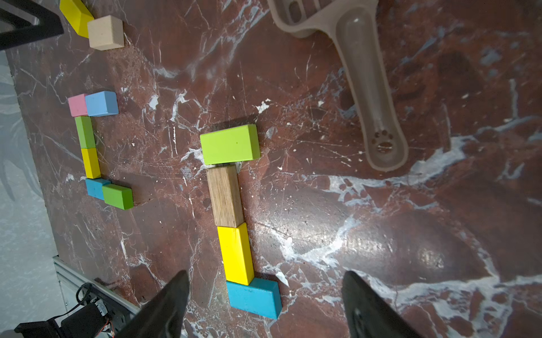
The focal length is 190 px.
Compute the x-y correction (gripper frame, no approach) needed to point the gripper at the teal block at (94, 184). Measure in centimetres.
29.6cm left / 8.1cm down
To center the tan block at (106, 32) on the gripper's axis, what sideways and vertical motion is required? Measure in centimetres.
20.3cm left / 12.6cm up
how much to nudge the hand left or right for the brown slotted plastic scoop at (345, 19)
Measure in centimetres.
4.8cm right
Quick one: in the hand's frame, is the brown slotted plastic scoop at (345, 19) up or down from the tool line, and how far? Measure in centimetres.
11.3cm up
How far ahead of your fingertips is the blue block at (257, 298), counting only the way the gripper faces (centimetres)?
5.9cm
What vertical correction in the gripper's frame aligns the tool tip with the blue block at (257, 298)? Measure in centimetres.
11.3cm down
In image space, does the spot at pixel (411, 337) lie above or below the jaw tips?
below
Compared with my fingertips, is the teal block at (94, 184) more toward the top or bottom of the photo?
top
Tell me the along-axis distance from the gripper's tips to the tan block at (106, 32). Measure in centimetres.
22.3cm
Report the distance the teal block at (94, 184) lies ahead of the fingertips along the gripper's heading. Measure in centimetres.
21.8cm
